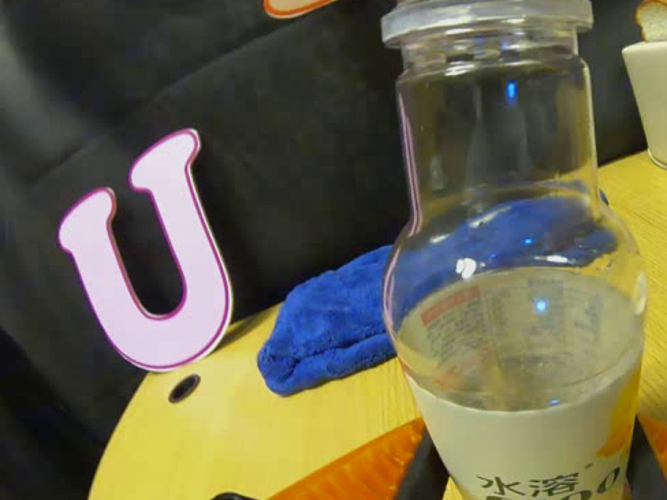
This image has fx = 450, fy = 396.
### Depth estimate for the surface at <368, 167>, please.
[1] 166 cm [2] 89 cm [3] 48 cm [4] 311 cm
3

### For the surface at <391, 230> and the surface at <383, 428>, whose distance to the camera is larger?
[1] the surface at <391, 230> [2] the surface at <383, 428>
1

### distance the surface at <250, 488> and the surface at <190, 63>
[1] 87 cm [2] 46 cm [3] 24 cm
2

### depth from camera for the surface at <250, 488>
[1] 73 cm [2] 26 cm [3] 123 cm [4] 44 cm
2

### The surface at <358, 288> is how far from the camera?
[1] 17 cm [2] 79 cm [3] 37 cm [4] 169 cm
3

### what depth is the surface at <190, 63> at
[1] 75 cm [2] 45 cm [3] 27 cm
2

